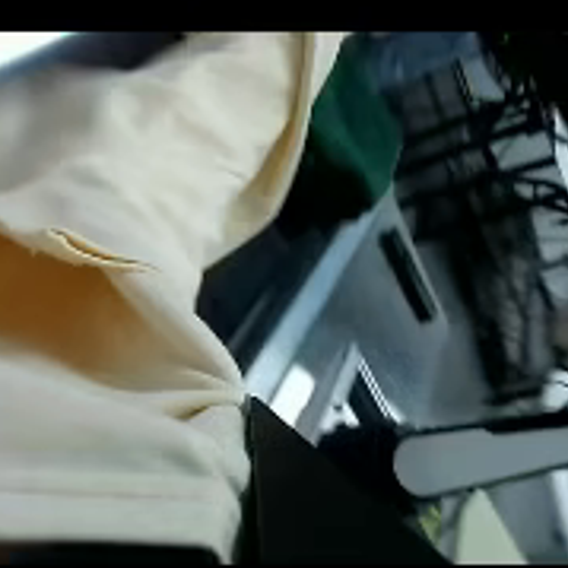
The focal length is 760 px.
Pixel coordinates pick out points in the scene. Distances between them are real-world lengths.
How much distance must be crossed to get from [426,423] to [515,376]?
9.372 feet

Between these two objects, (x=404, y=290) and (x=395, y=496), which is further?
(x=404, y=290)

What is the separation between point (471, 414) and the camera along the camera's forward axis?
3183mm

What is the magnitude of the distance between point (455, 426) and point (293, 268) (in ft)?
0.86

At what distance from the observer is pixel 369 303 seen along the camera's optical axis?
999 millimetres

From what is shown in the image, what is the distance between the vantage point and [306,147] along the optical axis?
2.822 ft

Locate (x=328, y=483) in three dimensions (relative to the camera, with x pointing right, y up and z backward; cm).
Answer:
(0.8, -3.4, -13.1)

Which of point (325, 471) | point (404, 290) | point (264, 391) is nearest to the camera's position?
point (325, 471)

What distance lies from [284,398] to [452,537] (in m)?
0.30

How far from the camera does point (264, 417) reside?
6.09 inches

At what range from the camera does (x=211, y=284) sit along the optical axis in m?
0.72

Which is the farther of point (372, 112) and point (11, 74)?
point (372, 112)

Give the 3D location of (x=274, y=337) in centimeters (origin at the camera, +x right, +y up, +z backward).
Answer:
(-1.0, -5.6, -78.4)

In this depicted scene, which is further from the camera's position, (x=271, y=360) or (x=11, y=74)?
(x=271, y=360)

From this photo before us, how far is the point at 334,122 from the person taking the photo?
0.88m

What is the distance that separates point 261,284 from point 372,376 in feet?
0.70

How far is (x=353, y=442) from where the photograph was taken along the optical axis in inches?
28.84

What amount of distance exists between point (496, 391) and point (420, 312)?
253.8 cm

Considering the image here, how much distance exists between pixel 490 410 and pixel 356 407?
105.96 inches

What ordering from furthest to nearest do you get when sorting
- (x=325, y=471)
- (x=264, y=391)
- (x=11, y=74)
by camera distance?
(x=264, y=391)
(x=11, y=74)
(x=325, y=471)

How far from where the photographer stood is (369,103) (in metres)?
0.94

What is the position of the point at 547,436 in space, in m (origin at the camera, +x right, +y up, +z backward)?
(0.233, -0.135, -0.686)

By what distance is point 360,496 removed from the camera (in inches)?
4.89
